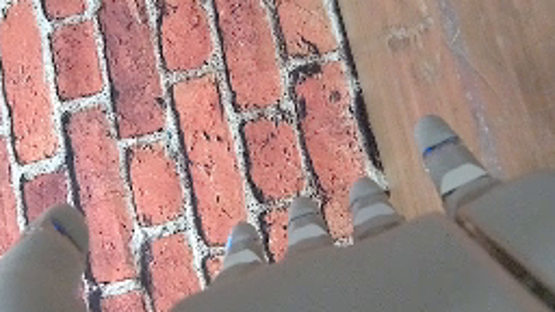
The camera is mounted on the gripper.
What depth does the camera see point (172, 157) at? 0.543m.
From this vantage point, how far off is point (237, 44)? 0.546m.
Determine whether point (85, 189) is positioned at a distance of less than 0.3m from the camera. Nope.
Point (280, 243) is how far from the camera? 0.534m.
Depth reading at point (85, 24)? 0.553m.
